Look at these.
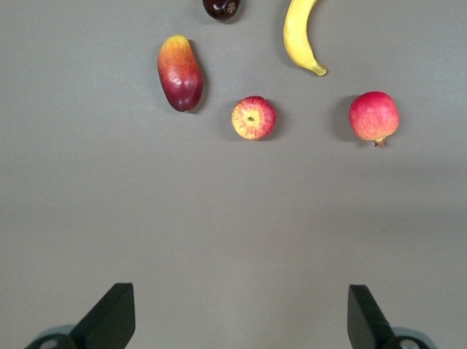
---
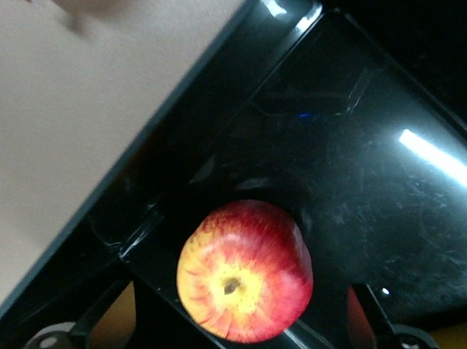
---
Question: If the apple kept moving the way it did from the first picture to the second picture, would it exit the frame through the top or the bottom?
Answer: the bottom

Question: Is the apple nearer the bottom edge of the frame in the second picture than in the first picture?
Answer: yes

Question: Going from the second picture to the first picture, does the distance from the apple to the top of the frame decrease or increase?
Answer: decrease

